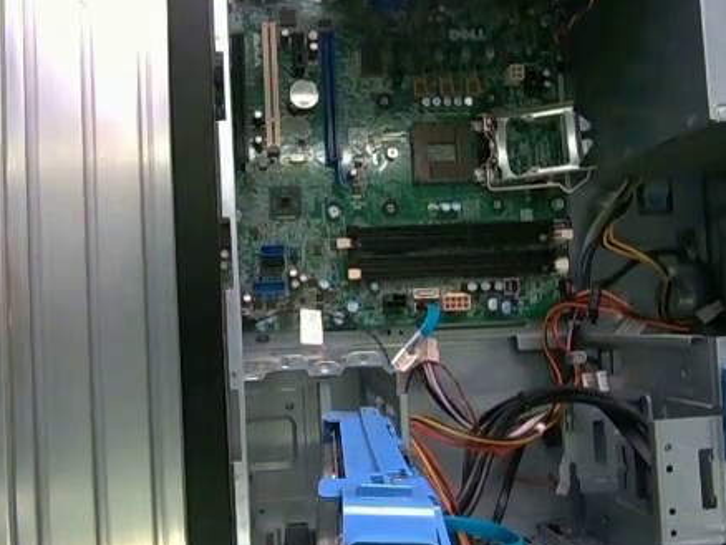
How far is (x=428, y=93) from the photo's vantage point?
0.47 metres

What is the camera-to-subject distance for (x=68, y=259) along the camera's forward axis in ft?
1.45

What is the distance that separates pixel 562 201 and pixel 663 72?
119 millimetres

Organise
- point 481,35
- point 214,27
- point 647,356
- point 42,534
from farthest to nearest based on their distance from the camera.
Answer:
1. point 481,35
2. point 42,534
3. point 647,356
4. point 214,27

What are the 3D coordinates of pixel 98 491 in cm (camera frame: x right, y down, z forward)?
(-18.1, 15.0, 42.8)

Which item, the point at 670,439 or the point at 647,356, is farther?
the point at 647,356

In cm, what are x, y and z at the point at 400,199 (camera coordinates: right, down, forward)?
(2.5, -5.0, 45.7)

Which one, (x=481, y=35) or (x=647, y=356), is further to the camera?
(x=481, y=35)

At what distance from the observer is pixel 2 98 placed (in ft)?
1.46

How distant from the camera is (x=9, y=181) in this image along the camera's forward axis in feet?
1.45

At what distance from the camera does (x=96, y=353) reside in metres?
0.44

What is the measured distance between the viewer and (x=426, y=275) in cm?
45.1

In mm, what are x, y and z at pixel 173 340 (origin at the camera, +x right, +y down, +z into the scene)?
(-132, 47, 444)

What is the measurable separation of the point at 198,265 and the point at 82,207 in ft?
0.69

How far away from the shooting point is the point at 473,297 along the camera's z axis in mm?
457

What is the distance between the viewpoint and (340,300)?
444 millimetres

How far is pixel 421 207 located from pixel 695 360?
0.20m

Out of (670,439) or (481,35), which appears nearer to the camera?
(670,439)

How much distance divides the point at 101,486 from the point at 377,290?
231 mm

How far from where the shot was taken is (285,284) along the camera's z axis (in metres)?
0.44

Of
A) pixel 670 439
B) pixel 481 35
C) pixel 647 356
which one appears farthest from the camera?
pixel 481 35

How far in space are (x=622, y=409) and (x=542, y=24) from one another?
0.903 feet

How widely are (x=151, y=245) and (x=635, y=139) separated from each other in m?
0.32
